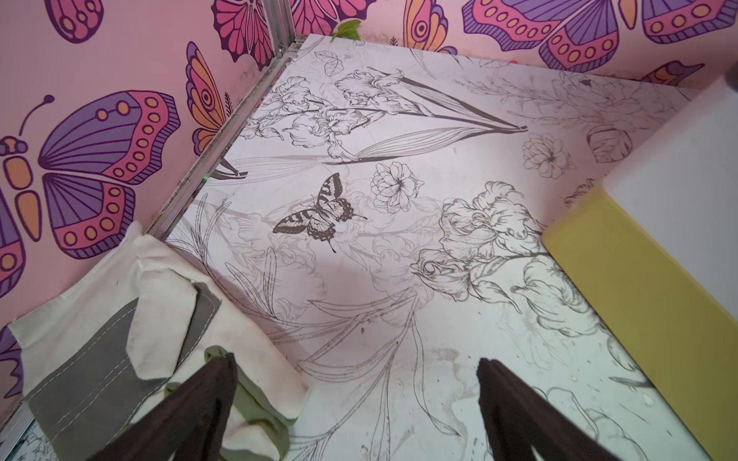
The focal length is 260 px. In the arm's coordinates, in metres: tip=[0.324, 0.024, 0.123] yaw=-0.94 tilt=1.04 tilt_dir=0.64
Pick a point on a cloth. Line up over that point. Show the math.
Cloth: pixel (119, 311)
Going straight down, the gripper lands at: (360, 387)
Gap right in the image ≈ -0.200 m
Gap up in the image ≈ 0.050 m
Image right, in the arm's axes = (cos(yaw), sin(yaw)) = (cos(-0.94), sin(-0.94)) = (0.590, -0.808)
Image up, in the arm's axes = (-sin(yaw), cos(yaw)) = (0.808, 0.590)
Move = gap right × image right + gap up × image up = -0.200 × (0.590, -0.808) + 0.050 × (0.808, 0.590) = (-0.078, 0.191) m
New position = tip + move = (0.324, 0.024) + (-0.078, 0.191) = (0.246, 0.215) m
Distance to move = √((-0.078)² + 0.191²) = 0.206 m
Lined up to begin with (within 0.02 m)? 0.206 ≥ 0.02, so no
